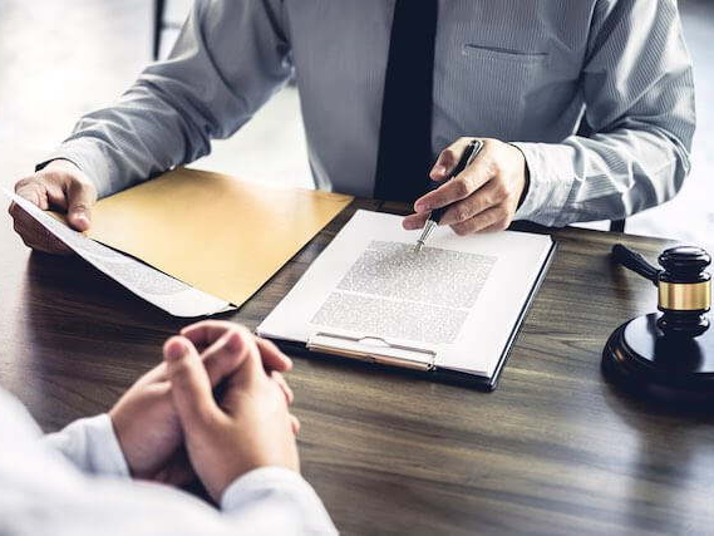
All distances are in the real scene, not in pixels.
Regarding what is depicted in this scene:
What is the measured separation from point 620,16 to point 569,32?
0.26ft

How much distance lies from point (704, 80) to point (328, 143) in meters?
3.21

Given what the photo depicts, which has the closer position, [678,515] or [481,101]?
[678,515]

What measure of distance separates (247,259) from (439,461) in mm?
447

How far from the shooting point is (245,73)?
64.7 inches

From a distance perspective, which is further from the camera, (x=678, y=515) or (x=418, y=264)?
(x=418, y=264)

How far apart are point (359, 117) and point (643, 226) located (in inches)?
73.7

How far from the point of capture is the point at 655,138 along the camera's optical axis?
141 centimetres

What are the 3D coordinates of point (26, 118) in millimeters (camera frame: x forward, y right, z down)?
(3908, -1341, -607)

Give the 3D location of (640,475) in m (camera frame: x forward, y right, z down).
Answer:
(0.80, 0.24, 0.17)

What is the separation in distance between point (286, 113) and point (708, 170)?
172cm

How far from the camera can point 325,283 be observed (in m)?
1.10

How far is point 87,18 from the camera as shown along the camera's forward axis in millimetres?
5243

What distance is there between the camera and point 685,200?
11.0ft

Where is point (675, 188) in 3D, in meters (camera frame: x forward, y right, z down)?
(1.43, 0.48, -0.12)

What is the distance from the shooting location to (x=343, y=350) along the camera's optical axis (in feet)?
3.16

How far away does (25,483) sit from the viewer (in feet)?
1.56

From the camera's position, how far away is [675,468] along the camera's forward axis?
804mm

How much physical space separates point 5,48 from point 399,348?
4.35 meters

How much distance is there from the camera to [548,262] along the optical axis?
116 cm

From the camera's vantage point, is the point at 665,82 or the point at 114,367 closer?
the point at 114,367

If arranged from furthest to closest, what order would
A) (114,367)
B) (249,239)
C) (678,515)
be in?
1. (249,239)
2. (114,367)
3. (678,515)

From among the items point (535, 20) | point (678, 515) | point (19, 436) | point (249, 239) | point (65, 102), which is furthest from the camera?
point (65, 102)
